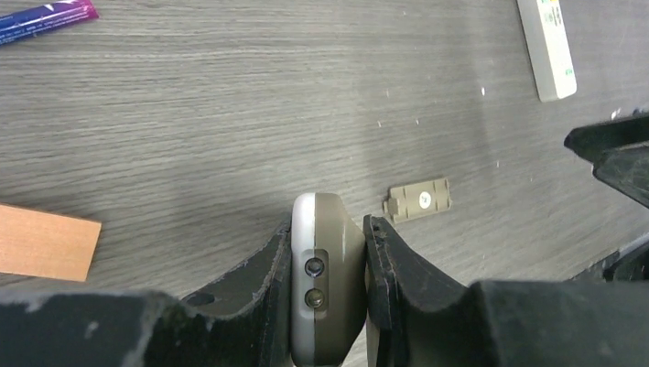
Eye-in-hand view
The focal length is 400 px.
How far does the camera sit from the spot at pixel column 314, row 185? 0.240 m.
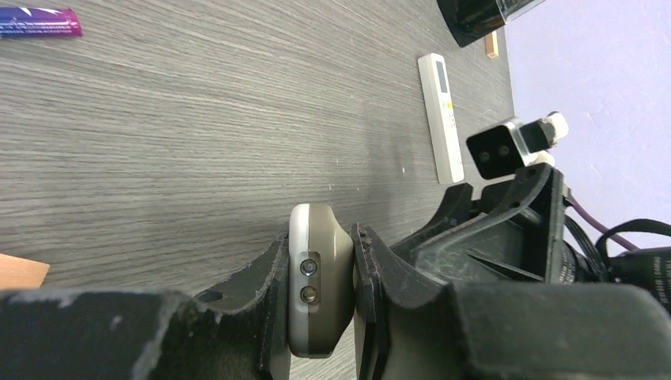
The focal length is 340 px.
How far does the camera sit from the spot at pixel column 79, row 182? 0.139 m.
